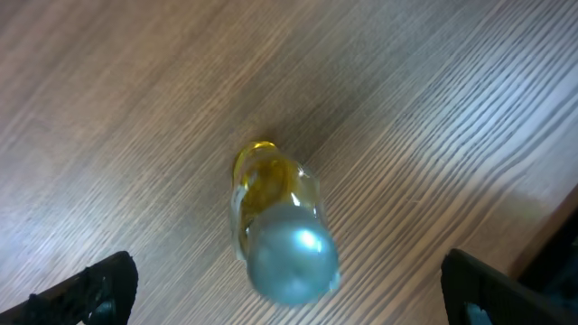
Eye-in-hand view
Q: If I drew a straight line from the wooden table located at (135,107) to the surface at (191,99), how long would it be? Tell me briefly.
A: Around 4.4 cm, point to point.
Q: If I drew a straight line from the surface at (489,211) to the surface at (414,246), how long would it be? Tell me briefly.
A: Around 8.9 cm, point to point.
Q: If I drew a straight line from the surface at (264,108) to the surface at (555,202), how long would it be? Tell me briefly.
A: Around 32.7 cm, point to point.
Q: If I drew a straight line from the surface at (157,141) to the surface at (444,154), how long would it be? Tell me briefly.
A: Around 26.2 cm, point to point.
Q: Answer this for the image: the wooden table located at (135,107) closer to the camera than the surface at (414,246)? Answer yes or no.
A: Yes.
